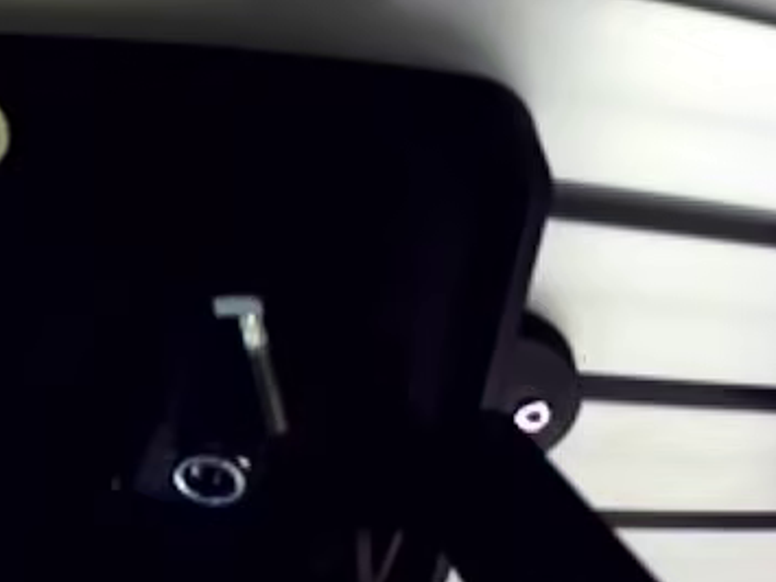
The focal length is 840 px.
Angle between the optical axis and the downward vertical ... 35 deg
